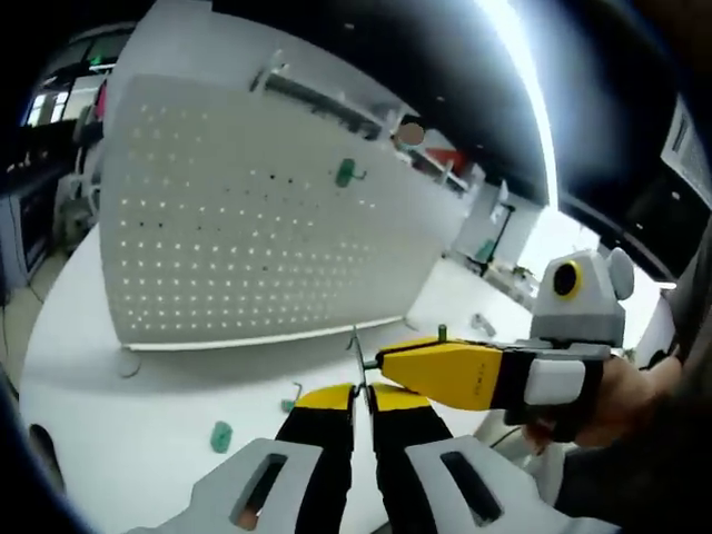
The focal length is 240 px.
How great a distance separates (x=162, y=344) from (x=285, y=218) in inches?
11.06

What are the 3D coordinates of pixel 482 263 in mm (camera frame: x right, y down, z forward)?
(1173, -87, 2044)

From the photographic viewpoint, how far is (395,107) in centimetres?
247.7

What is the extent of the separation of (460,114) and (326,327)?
11.791ft

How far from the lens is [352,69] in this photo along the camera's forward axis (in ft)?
7.38

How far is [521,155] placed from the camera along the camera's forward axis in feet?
9.40

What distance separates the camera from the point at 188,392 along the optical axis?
23.4 centimetres

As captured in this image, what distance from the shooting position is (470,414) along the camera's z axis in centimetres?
39.8

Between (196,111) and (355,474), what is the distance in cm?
47.3

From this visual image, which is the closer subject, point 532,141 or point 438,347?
point 438,347

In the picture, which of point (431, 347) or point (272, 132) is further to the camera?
point (272, 132)

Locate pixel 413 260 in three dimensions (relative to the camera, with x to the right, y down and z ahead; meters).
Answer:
(0.130, -0.027, 0.559)

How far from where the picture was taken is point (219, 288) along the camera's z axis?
0.29 metres

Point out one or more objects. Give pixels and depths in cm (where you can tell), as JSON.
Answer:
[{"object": "thin metal hook wire", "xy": [359, 356]}, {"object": "table", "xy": [134, 445]}, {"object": "white pegboard mounting plate", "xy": [256, 223], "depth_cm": 28.0}, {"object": "small block", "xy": [221, 436], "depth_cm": 19.9}]

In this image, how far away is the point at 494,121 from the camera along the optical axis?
7.904 ft

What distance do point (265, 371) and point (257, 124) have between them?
35.4cm

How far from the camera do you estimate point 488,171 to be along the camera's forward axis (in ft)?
13.84

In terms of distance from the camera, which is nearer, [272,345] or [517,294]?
[272,345]
